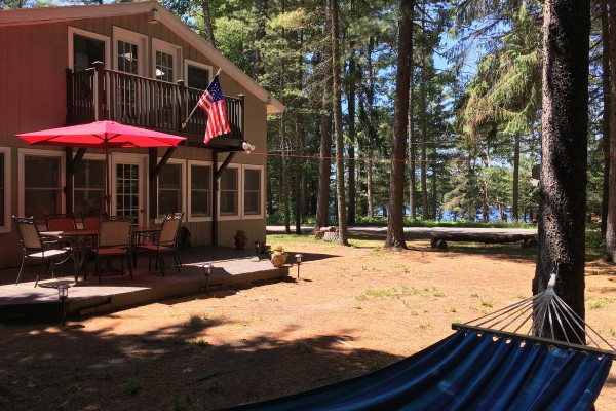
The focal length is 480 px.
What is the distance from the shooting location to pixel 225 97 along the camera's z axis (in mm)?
11133

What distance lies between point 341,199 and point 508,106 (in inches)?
227

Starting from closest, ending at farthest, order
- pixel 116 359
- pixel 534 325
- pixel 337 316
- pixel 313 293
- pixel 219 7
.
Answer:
pixel 534 325 → pixel 116 359 → pixel 337 316 → pixel 313 293 → pixel 219 7

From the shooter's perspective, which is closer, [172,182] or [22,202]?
[22,202]

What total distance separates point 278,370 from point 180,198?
25.8ft

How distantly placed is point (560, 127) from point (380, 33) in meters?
13.7

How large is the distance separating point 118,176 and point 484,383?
8.94 m

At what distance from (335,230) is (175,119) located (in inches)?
346

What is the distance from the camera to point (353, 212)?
89.2ft

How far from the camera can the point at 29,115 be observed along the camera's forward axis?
830cm

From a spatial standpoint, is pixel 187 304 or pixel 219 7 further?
pixel 219 7

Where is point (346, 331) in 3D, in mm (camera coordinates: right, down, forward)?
(446, 1456, 5559)

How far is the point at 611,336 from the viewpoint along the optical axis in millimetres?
5457

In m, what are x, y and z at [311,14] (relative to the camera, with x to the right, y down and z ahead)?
(0.13, -6.84, 17.23)

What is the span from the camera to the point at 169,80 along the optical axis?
11398 mm

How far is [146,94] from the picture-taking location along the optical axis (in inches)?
375

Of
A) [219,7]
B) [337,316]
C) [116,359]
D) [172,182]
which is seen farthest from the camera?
[219,7]

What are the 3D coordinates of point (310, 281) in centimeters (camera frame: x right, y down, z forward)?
(5, 141, 898)

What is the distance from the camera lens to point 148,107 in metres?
9.43

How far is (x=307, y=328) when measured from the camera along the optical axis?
5652 millimetres

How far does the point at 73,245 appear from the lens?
23.9ft

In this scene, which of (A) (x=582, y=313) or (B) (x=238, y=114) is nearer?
(A) (x=582, y=313)

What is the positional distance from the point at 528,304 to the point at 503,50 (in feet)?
38.7
